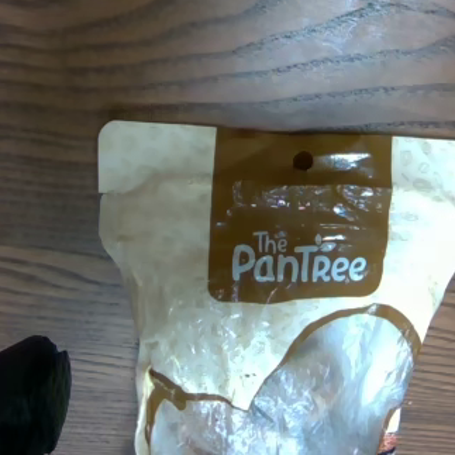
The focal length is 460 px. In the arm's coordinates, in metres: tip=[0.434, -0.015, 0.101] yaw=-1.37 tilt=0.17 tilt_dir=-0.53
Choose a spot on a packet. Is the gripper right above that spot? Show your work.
Packet: at (288, 238)
Spot straight below the gripper: (252, 223)
Gap right in the picture: about 0.013 m
Gap up in the picture: about -0.006 m
Picture right, in the arm's axes = (cos(yaw), sin(yaw)) = (cos(-1.37), sin(-1.37)) = (0.199, -0.980)
Picture up, in the arm's axes = (-sin(yaw), cos(yaw)) = (0.980, 0.199)
Move = gap right * picture right + gap up * picture up = 0.013 * (0.199, -0.980) + (-0.006) * (0.980, 0.199) = (-0.003, -0.014) m
Target = tip + move = (0.434, -0.015) + (-0.003, -0.014) = (0.431, -0.029) m
Distance to move = sqrt((-0.003)^2 + (-0.014)^2) = 0.014 m
Lined up (within 0.02 m)? 0.014 < 0.02, so yes
